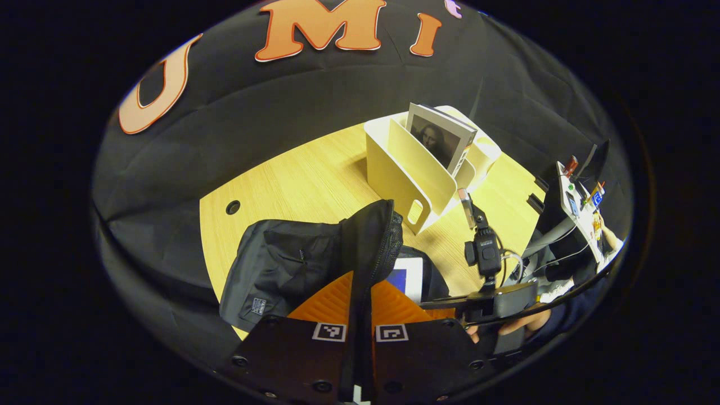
What distance separates the bag near (281, 270) from the camera, in inches? Round it. Leave out the unit.
12

What distance separates the shelf near (416, 169) from the camera, in inches? Round it. Leave out the unit.
16

What distance separates the table near (293, 180) from the camera, in inches? Round it. Leave out the unit.
20

What distance separates the spot at pixel (496, 229) from the camera, in inches? Round it. Leave out the unit.
16

What distance separates the spot at pixel (262, 249) from the camera, in inches? Round it. Leave out the unit.
12

What distance separates the spot at pixel (268, 164) from the camera, in inches? Round it. Leave out the unit.
22

Check whether the distance from the camera to the spot at pixel (410, 167) exceeds 13 inches.
Yes.

From the camera, how far is the spot at pixel (325, 307), in inches? Round it. Leave out the unit.
3

